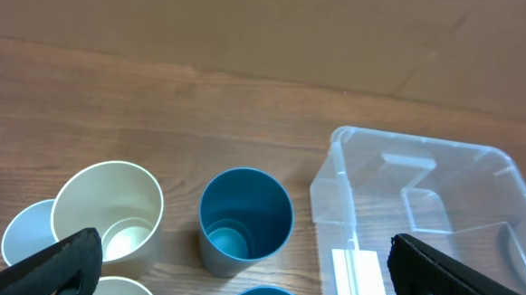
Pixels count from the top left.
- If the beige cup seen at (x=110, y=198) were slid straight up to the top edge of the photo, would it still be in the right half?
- no
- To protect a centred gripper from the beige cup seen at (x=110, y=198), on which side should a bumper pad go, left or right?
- left
